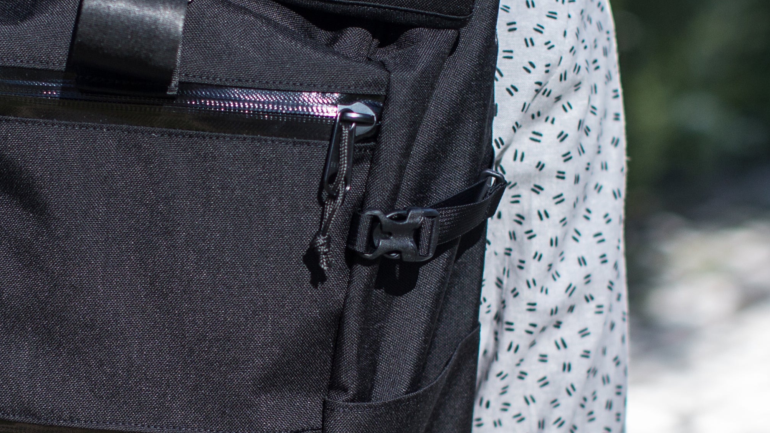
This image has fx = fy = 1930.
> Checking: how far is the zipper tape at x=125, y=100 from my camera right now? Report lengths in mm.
approx. 970 mm
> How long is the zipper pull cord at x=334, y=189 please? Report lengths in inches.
approx. 3.1 in
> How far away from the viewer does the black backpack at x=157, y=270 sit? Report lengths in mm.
approx. 979 mm
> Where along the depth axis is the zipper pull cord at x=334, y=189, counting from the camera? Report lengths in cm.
approx. 96.4 cm
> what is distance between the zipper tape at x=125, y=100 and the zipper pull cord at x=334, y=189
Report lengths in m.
approx. 0.114 m
